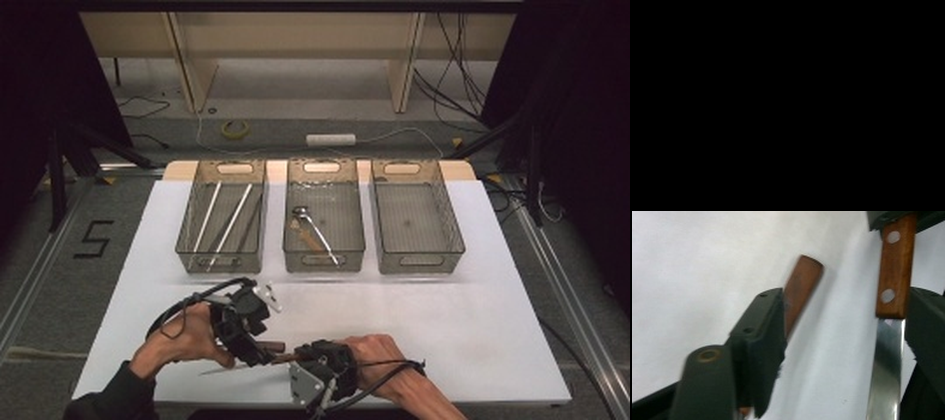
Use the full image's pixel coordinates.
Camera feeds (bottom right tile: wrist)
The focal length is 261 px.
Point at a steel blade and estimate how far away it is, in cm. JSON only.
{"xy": [887, 372], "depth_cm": 9.6}
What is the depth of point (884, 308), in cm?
9.7
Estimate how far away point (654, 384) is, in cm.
15.1
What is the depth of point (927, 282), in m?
0.175
